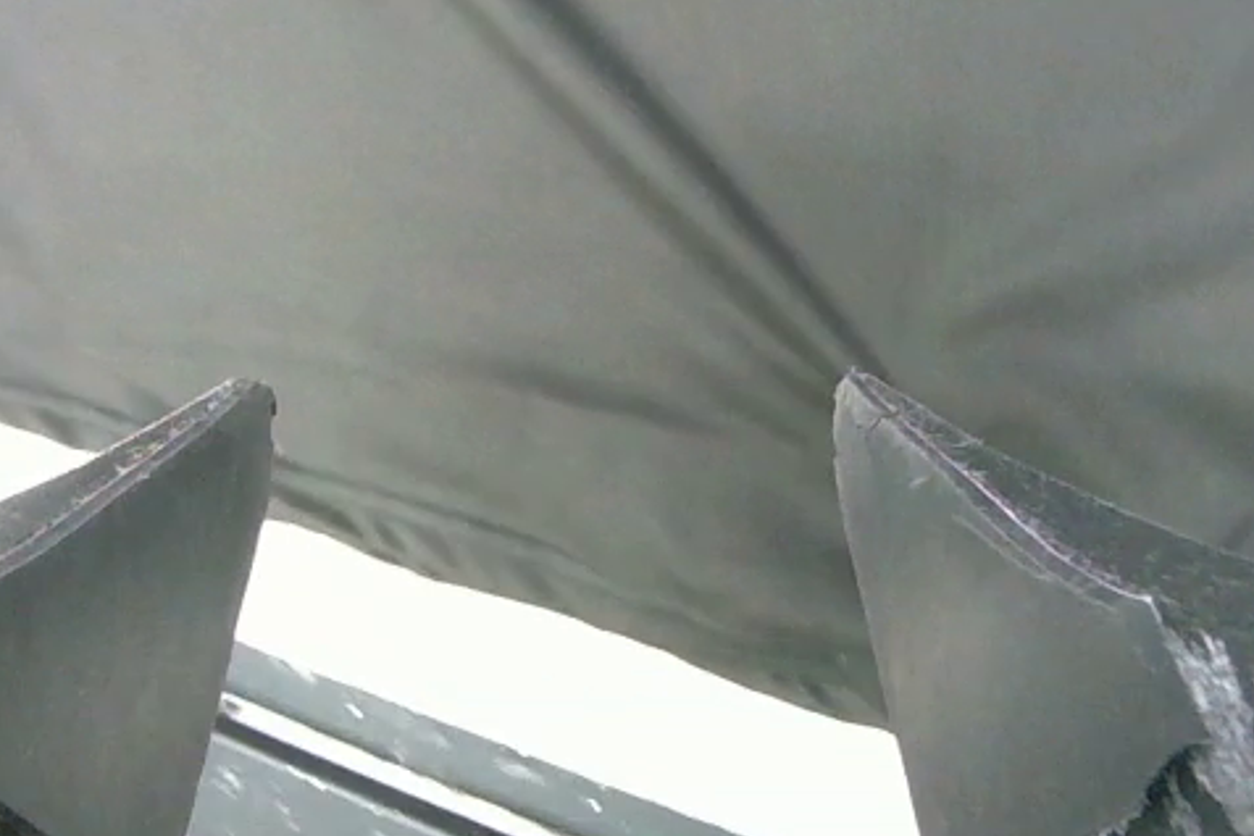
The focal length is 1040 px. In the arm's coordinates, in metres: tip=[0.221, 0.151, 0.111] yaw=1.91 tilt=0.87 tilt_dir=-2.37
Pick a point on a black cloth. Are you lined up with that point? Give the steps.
Black cloth: at (540, 48)
Spot straight below the gripper: (758, 310)
Gap right in the image ≈ -0.055 m
Gap up in the image ≈ 0.062 m
Image right, in the arm's axes = (cos(yaw), sin(yaw)) = (cos(1.91), sin(1.91)) = (-0.333, 0.943)
Image up, in the arm's axes = (-sin(yaw), cos(yaw)) = (-0.943, -0.333)
Move = gap right × image right + gap up × image up = -0.055 × (-0.333, 0.943) + 0.062 × (-0.943, -0.333) = (-0.040, -0.073) m
Goal = tip + move = (0.221, 0.151) + (-0.040, -0.073) = (0.181, 0.078) m
Length of the move = √((-0.040)² + (-0.073)²) = 0.083 m
Lined up (within 0.02 m)? 0.083 ≥ 0.02, so no
